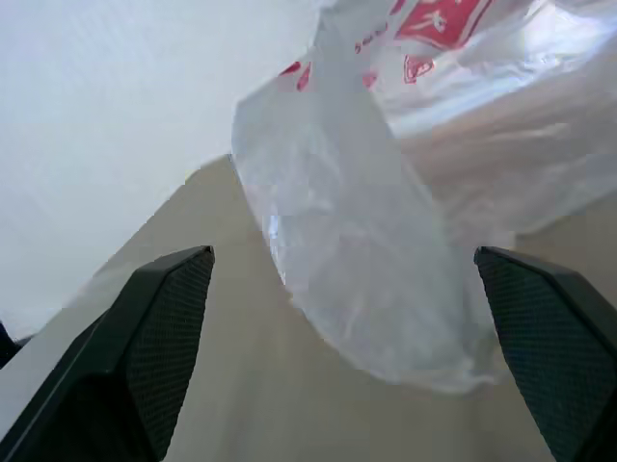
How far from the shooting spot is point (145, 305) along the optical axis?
0.217 ft

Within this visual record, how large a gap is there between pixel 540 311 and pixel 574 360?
1.2 centimetres

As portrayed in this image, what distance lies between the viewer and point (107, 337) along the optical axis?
6.1 cm

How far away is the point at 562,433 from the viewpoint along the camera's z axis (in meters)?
0.069

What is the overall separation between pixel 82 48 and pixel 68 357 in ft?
2.239

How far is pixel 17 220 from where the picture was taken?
790 millimetres

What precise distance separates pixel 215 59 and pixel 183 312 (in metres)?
0.638

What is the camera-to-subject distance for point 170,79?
2.118 ft

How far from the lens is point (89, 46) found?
1.917 feet

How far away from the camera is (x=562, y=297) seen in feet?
0.232

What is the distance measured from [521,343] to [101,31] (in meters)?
0.692

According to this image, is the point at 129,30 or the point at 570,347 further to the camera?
the point at 129,30

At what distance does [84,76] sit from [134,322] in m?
0.699

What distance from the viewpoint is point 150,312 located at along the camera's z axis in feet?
0.214

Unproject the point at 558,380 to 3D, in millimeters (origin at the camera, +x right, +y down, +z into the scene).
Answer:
(47, 28, 71)

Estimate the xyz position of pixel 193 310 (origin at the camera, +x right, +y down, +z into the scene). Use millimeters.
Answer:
(-27, 18, 89)

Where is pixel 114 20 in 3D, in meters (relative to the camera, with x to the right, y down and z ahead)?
(-0.293, -0.320, 0.565)

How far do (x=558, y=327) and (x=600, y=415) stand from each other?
15mm

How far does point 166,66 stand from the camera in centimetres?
62.0
